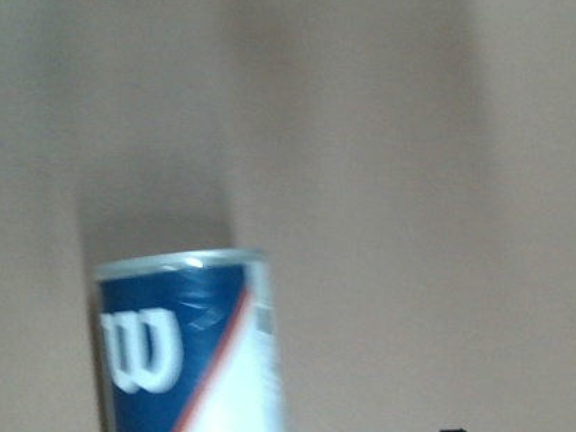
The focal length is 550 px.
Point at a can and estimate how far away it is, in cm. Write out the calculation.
Location: (186, 318)
Opposite edges: (115, 428), (281, 410)
Span in the image = √((281 - 115)² + (428 - 410)²) = 167 px
Real span ≈ 6.7 cm
Depth = focal length · real span / span in the image = 550 · 6.7 / 167 = 22.1 cm
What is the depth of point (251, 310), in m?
0.226
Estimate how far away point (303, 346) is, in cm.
27.6
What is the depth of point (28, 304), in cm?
25.9
